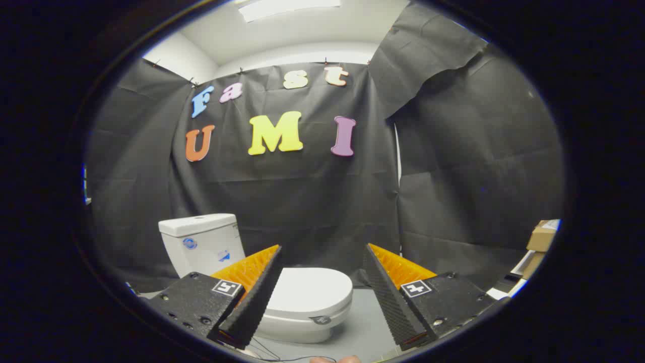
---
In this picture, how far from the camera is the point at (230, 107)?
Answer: 98.2 centimetres.
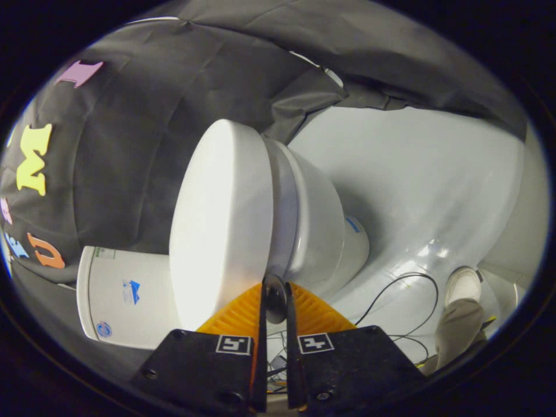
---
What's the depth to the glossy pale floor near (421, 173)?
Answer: 39.9 centimetres.
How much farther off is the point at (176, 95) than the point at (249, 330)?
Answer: 48.8 centimetres.
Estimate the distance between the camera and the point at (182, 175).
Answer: 83.8 centimetres.
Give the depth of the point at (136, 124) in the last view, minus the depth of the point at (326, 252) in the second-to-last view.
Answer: -57.8 centimetres.
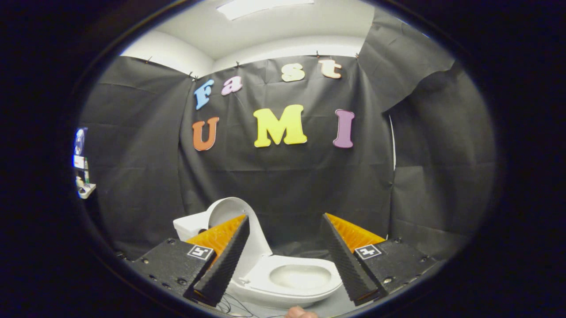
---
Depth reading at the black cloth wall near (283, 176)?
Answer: 102.1 centimetres.
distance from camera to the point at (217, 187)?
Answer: 108.4 centimetres.
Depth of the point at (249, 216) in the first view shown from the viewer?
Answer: 104.9 centimetres.
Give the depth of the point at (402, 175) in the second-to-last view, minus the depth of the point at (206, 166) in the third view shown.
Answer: -64.7 centimetres.
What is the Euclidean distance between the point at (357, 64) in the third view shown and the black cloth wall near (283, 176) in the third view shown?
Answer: 133.3 centimetres.
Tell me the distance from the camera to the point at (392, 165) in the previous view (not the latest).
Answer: 47.4 centimetres.
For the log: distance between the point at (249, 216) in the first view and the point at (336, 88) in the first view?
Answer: 128.2 centimetres.
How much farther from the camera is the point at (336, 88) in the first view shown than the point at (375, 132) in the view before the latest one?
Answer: 51.6 centimetres.
